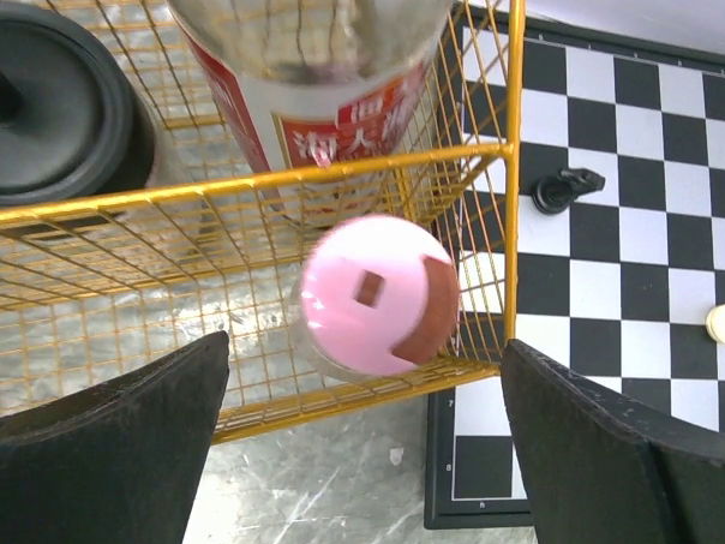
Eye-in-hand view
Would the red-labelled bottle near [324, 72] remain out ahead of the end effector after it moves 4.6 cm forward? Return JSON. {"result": false}
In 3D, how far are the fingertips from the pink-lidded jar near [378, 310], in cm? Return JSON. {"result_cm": 3.4}
